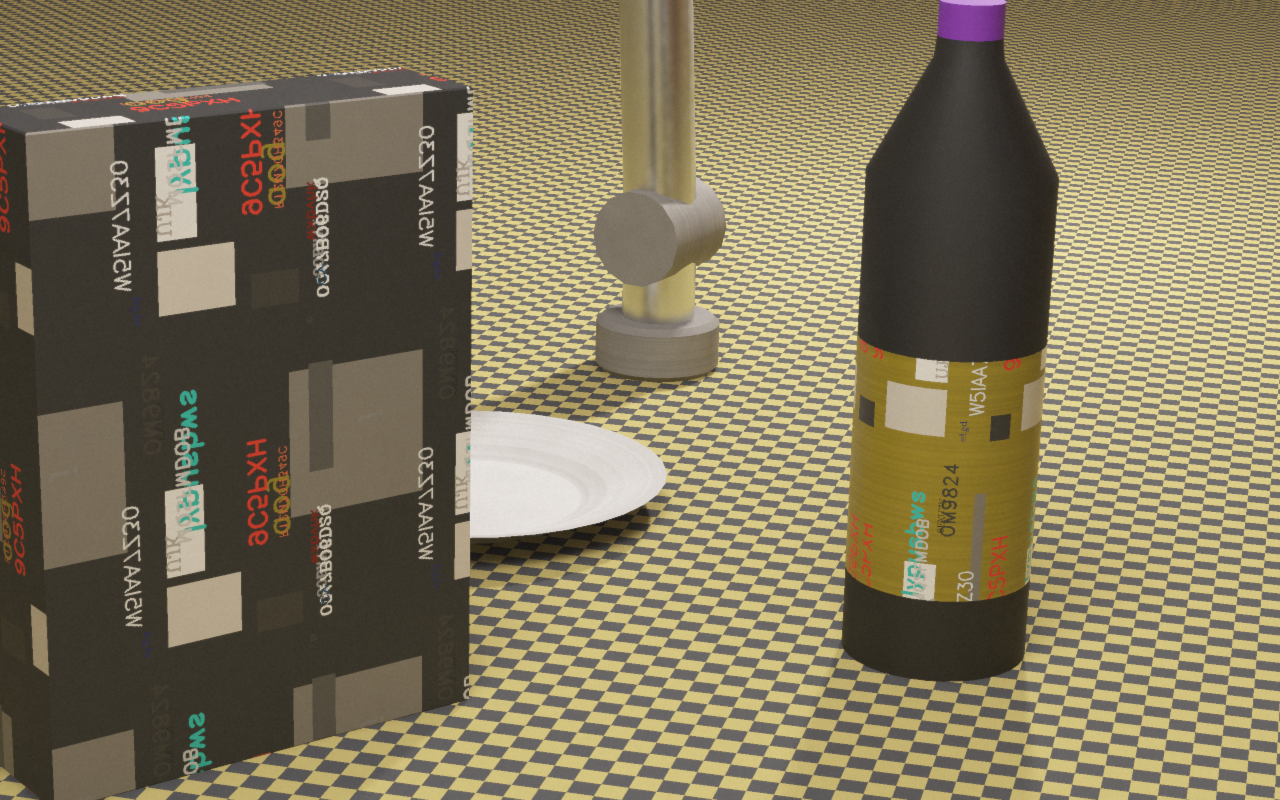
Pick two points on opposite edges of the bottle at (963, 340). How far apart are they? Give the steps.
Physical size ≈ 8.6 cm
Opposite edges: (857, 335), (1046, 344)
Size in pixels = √((1046 - 857)² + (344 - 335)²) = 189 px
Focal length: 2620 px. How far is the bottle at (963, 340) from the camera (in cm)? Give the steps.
Distance = focal length × physical size / size in pixels = 2620 × 8.6 / 189 = 119.2 cm
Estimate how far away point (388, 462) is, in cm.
112.5
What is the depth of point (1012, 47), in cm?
302.1
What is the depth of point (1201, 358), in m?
1.767
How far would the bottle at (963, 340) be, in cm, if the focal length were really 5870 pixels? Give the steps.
Distance = focal length × physical size / size in pixels = 5870 × 8.6 / 189 = 267.1 cm
